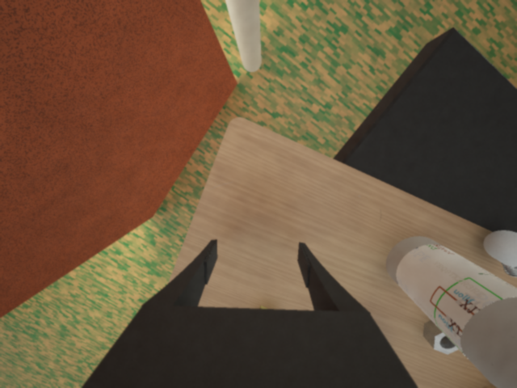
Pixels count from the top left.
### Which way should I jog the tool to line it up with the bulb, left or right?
That's right.

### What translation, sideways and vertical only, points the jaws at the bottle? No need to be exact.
Approximately 117 mm to the right and 5 mm down.

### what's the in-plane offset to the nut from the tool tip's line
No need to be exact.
The offset is 160 mm to the right and 85 mm down.

